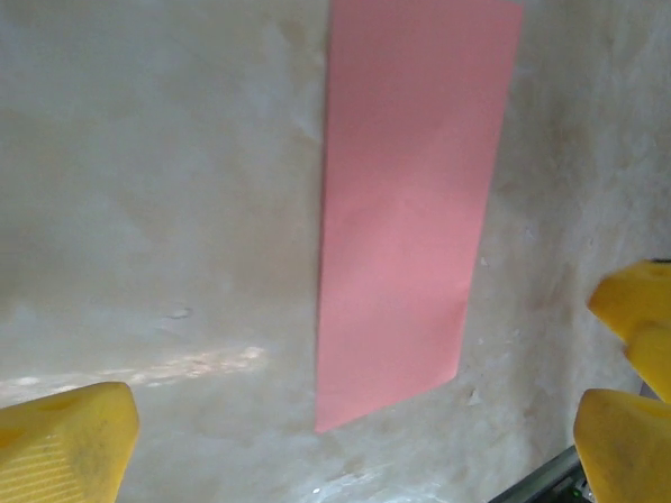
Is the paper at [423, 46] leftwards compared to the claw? no
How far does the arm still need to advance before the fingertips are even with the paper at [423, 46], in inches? 5.6 in
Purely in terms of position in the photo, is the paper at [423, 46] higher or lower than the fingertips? higher
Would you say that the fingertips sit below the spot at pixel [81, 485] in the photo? no
